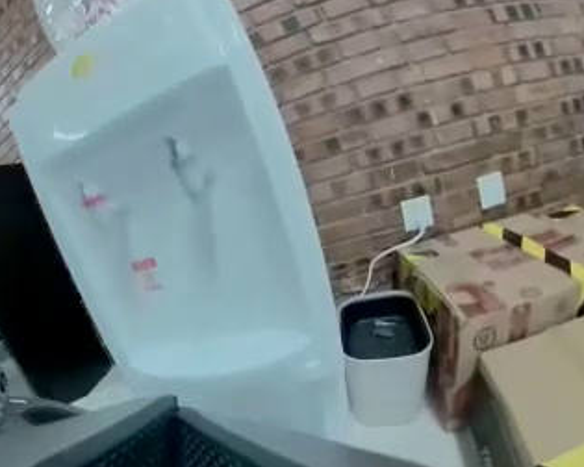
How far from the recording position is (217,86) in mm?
228

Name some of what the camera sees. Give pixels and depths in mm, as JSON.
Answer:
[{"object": "small white bin", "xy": [388, 336], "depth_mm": 713}]

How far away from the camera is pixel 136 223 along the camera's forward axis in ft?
0.86

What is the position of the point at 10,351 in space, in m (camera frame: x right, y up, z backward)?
(-0.878, -0.389, -0.537)

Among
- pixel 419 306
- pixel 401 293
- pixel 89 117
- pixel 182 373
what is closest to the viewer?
pixel 89 117

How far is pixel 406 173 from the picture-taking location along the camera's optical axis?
820mm

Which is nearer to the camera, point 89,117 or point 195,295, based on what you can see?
point 89,117

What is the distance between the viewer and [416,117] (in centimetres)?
78.0

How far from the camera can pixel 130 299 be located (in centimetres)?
29.5

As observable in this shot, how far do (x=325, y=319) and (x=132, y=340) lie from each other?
23.8 cm

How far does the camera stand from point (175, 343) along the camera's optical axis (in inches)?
12.28

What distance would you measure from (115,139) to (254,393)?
33.2 cm

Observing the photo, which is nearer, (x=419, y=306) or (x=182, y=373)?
(x=182, y=373)

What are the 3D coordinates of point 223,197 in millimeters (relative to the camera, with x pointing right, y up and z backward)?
(-62, 34, -256)

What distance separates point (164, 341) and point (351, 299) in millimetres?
579

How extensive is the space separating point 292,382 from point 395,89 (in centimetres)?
76.6

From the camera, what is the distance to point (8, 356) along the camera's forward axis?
0.55 m

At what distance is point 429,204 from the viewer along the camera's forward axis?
2.747 ft
